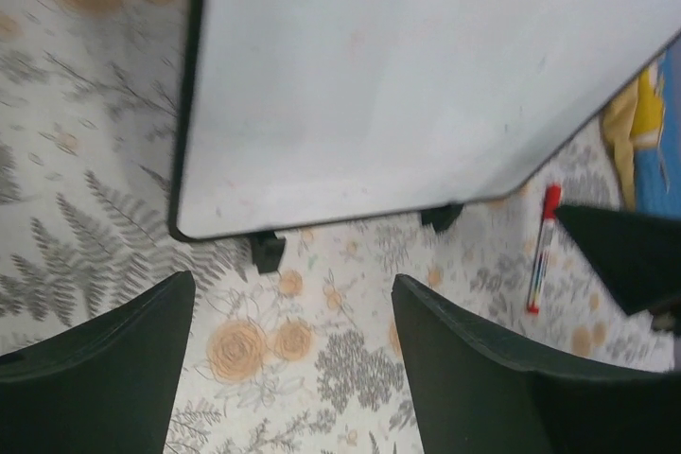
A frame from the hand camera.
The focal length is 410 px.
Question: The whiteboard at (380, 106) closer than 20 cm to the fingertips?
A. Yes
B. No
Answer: A

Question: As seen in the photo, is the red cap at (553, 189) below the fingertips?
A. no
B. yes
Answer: A

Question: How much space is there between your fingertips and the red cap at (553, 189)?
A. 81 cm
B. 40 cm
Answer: B

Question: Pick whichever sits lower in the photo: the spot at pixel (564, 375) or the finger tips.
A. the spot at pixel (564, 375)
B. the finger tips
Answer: A

